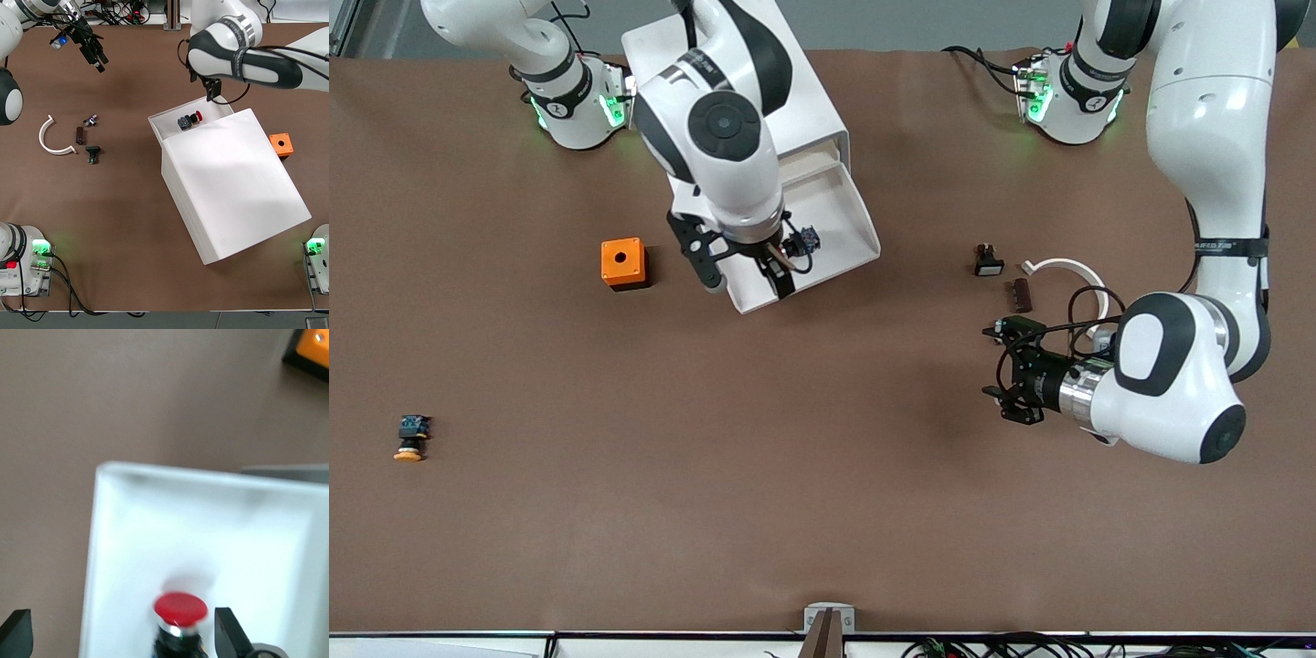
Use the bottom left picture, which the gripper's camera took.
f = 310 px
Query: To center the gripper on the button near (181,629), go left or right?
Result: Should be right.
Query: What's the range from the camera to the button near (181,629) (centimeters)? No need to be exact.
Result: Its depth is about 21 cm.
